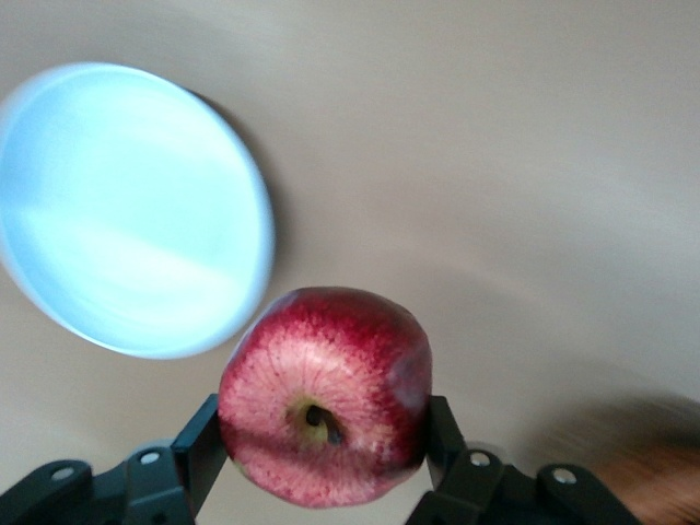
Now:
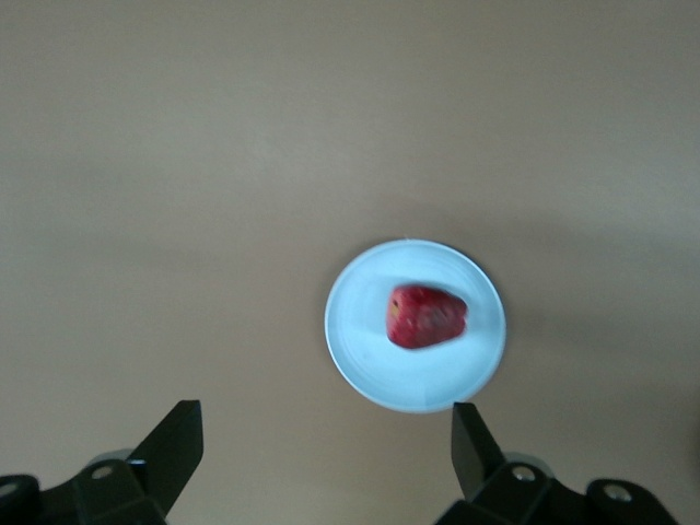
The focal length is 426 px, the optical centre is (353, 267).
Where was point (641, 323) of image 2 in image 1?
[488, 321]
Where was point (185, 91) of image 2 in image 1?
out of view
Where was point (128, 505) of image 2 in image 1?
on the gripper
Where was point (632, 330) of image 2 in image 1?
[472, 329]
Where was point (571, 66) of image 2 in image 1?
out of view
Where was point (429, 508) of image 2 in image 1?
hidden
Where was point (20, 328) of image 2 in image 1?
out of view
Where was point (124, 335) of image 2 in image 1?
out of view
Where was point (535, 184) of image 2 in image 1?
[393, 42]
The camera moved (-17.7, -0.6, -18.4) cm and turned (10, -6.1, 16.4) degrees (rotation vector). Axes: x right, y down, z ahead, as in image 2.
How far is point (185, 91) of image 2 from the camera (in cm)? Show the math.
Match in image 1: out of view, so can't triangulate
Estimated depth ≈ 49.4 cm
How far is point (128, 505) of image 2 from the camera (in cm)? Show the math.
Match in image 1: it moves with the camera, so can't triangulate
Estimated depth ≈ 8.8 cm
